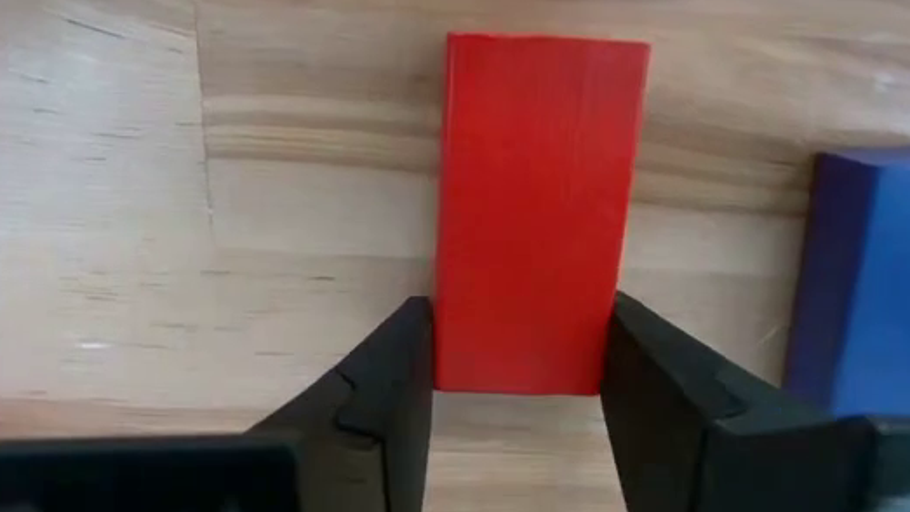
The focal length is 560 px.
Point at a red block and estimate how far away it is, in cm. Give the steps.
Position in the image: (538, 204)
Endpoints: (528, 394), (548, 37)
Size in the image = √((548 - 528)² + (394 - 37)²) = 358 px
Actual size ≈ 5.9 cm
Depth = focal length · actual size / size in the image = 560 · 5.9 / 358 = 9.2 cm
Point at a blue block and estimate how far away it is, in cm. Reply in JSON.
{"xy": [898, 270], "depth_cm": 9.6}
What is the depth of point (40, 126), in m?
0.10
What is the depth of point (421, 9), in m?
0.10
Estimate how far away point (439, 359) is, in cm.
9.6
